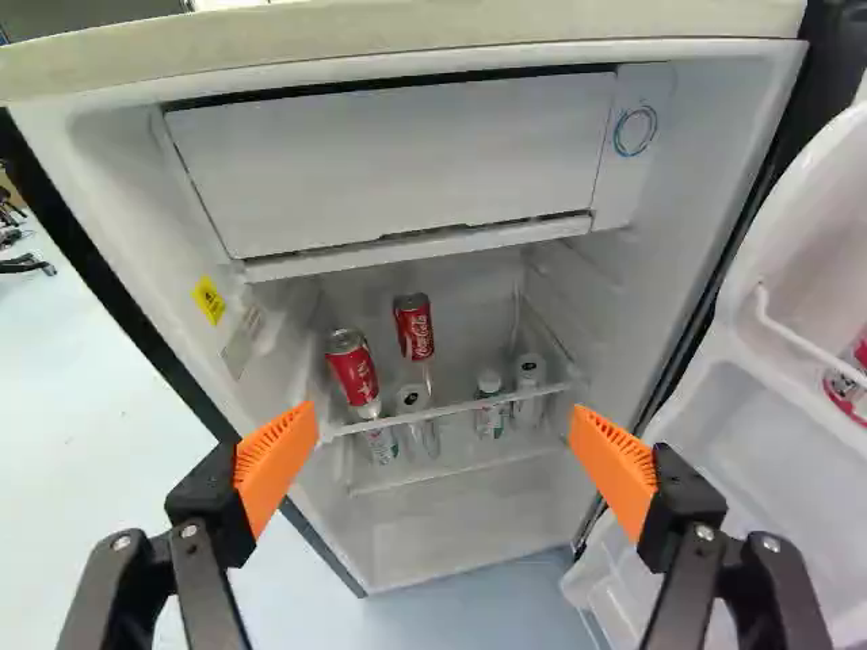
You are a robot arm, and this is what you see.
If a cord tied at the lens exactly reached the yellow label at pixel x=206, y=294, would it be too short for the red can at pixel x=413, y=324?
yes

Suppose the robot is aiming for the yellow label at pixel x=206, y=294 but is positioned above the red can at pixel x=413, y=324 by mistake. To fix this, should it move right or left?
left

In a depth map coloured red for near and blue for far, would the red can at pixel x=413, y=324 be bluer than the yellow label at pixel x=206, y=294?
yes

Should someone behind the camera, looking the same way, grab the fridge at pixel x=566, y=190 with their left or right hand to avoid reaching across their body?
right

